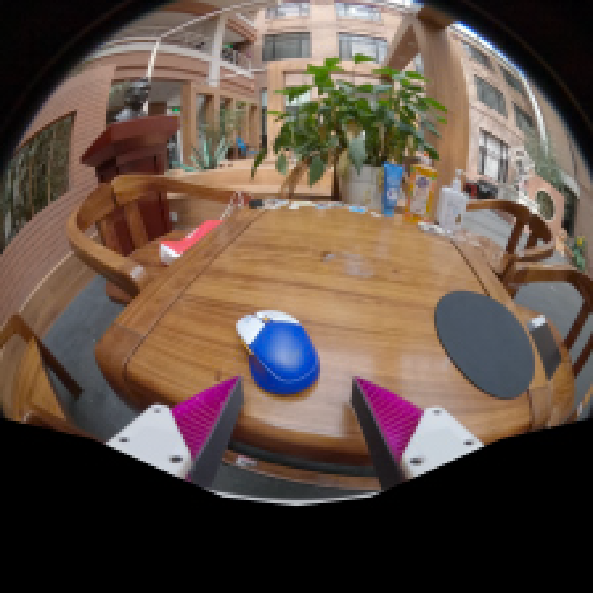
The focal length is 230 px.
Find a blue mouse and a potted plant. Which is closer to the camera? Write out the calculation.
Blue mouse: pixel (284, 356), depth ≈ 19.9 cm
Potted plant: pixel (358, 120), depth ≈ 84.1 cm
Compare the depths: 19.9 < 84.1
Closer to the camera: blue mouse
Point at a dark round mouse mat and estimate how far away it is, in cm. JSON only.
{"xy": [488, 342], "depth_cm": 23.3}
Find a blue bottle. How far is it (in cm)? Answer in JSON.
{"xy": [395, 189], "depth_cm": 57.0}
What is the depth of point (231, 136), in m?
4.96
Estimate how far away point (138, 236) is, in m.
0.85
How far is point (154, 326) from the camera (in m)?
0.26
